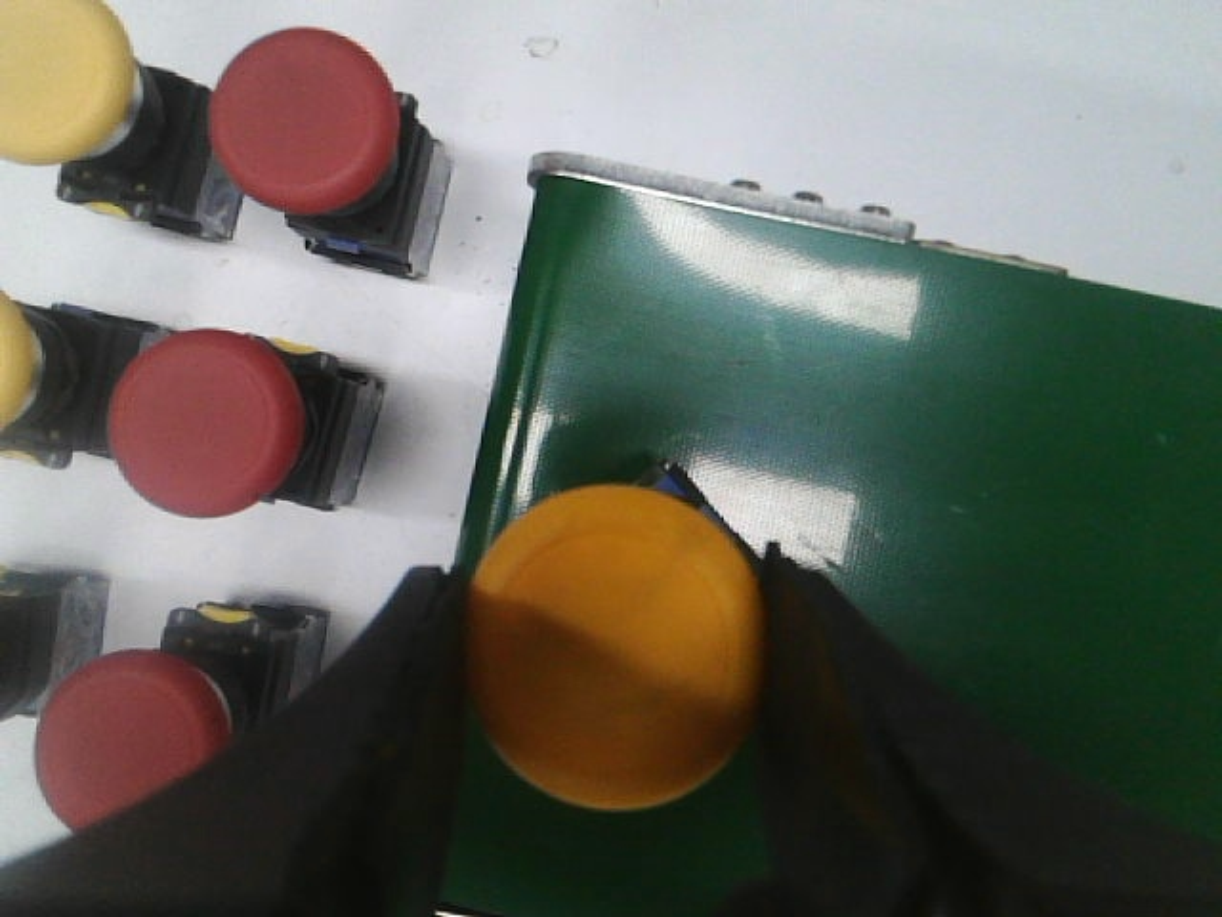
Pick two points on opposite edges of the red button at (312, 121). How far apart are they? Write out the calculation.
Physical size ≈ 3.8 cm
Edge pixels: (210, 121), (398, 121)
Apparent size = 398 - 210 = 188 px
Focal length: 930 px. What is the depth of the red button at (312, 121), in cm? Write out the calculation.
Depth = focal length × physical size / apparent size = 930 × 3.8 / 188 = 18.8 cm
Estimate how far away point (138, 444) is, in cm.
18.7
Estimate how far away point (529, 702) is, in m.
0.114
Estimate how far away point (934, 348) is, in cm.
19.2
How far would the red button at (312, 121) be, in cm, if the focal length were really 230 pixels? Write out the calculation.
Depth = focal length × physical size / apparent size = 230 × 3.8 / 188 = 4.6 cm
